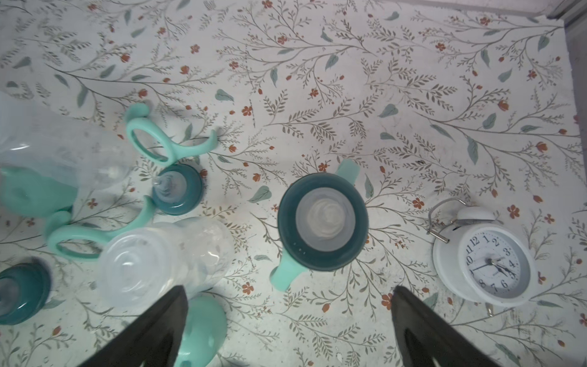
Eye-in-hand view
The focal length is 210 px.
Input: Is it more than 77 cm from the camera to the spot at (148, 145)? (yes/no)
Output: no
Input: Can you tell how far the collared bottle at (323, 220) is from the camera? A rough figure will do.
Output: 14 cm
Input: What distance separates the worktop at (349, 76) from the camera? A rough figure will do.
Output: 34 cm
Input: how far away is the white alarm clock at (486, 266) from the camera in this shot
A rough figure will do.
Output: 25 cm
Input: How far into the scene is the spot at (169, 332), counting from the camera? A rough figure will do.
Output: 8 cm
